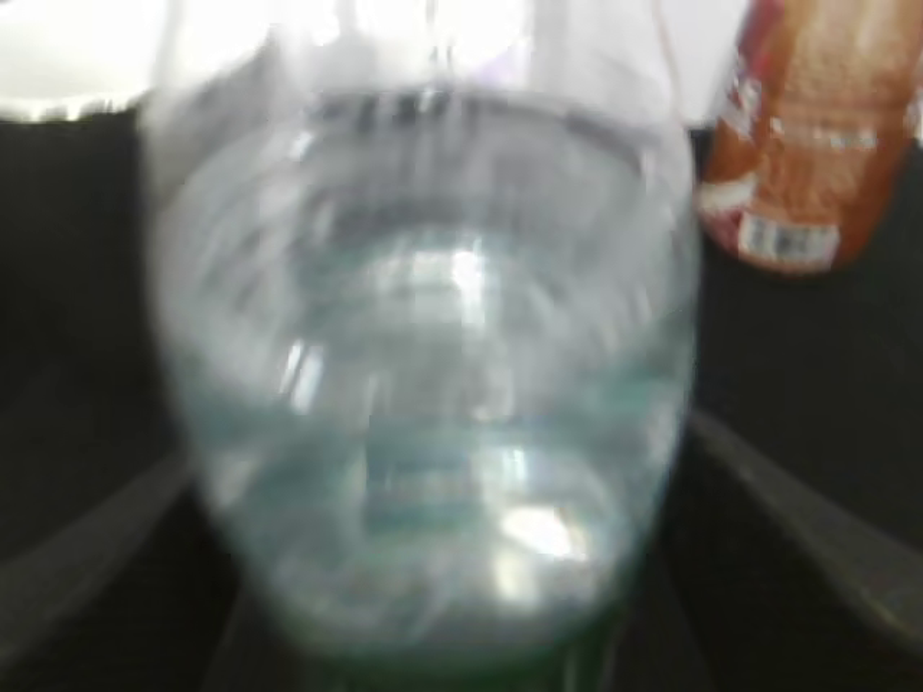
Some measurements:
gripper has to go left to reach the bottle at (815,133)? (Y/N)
N

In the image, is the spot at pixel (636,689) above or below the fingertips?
The spot at pixel (636,689) appears below the fingertips in the image.

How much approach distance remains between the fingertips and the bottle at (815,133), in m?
0.093m from the fingertips.

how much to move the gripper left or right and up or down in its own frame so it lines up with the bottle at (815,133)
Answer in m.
Go 0.098m to the right and 0.040m up.

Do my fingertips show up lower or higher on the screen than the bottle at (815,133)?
In the camera image, the fingertips appear lower than the bottle at (815,133).

